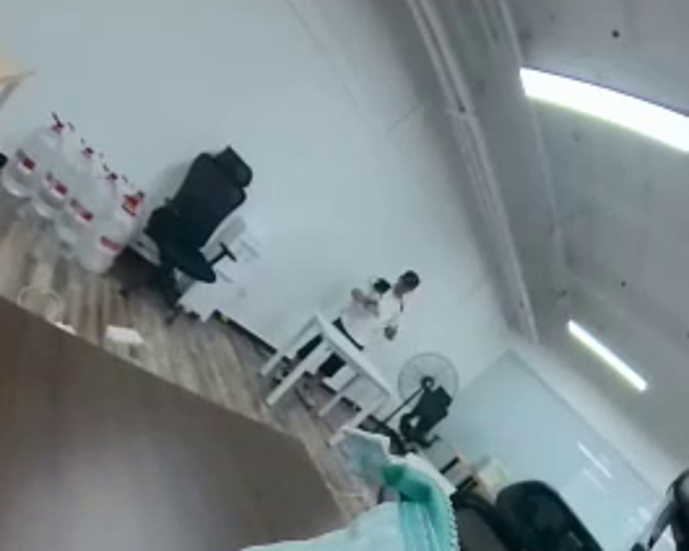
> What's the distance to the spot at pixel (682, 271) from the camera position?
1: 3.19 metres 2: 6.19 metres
1
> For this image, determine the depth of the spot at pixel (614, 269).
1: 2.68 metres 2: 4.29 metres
2
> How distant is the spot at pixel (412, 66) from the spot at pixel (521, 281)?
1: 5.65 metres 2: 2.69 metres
2
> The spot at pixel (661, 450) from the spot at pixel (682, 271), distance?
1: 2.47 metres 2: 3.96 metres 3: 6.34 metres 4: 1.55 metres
1
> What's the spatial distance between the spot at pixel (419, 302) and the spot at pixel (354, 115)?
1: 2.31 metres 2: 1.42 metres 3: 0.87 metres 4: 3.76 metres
1
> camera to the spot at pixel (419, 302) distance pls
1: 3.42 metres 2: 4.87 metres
2
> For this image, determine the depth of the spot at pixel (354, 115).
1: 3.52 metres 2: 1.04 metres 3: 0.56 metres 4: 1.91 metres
1
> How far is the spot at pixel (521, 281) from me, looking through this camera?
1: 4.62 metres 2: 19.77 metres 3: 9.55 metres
1
